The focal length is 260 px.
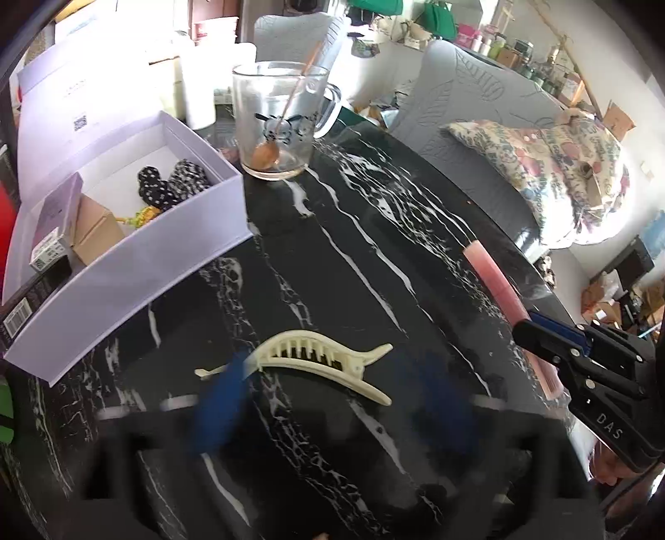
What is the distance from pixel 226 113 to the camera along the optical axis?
0.324 meters

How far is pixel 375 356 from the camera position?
15.7 centimetres

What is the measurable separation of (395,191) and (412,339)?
0.536ft

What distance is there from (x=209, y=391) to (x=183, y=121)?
0.396 m

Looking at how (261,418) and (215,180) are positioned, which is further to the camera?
(215,180)

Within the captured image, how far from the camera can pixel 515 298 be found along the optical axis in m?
0.140

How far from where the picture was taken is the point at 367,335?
16.4cm

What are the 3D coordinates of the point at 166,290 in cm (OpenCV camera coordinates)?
(-11.9, 0.6, 15.7)

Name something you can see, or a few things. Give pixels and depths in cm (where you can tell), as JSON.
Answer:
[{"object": "lavender box", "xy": [124, 273], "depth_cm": 11.8}, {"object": "cream hair clip", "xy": [316, 361], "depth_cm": 14.6}, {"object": "glass mug", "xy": [277, 124]}]

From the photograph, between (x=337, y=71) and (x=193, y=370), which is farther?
(x=337, y=71)

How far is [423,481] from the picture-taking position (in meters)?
0.115

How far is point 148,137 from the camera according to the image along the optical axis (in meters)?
0.220

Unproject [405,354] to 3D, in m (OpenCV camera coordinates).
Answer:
(0.049, 0.049, 0.161)

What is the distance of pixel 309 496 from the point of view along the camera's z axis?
10.5 cm

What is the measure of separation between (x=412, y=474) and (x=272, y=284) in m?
0.157

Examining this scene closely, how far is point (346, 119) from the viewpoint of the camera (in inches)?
13.83

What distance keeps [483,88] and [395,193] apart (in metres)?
0.382

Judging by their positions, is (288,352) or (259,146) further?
(259,146)
